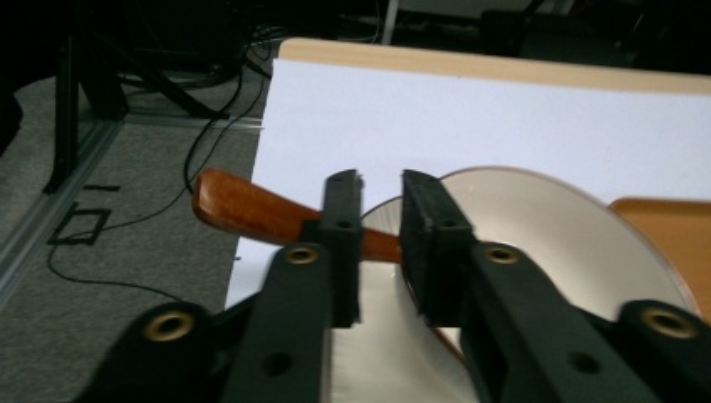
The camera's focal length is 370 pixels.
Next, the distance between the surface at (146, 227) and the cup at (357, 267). I don't see the cup anywhere in the frame.
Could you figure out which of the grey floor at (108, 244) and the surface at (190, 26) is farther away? the surface at (190, 26)
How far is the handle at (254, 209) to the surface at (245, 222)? about 0.4 cm
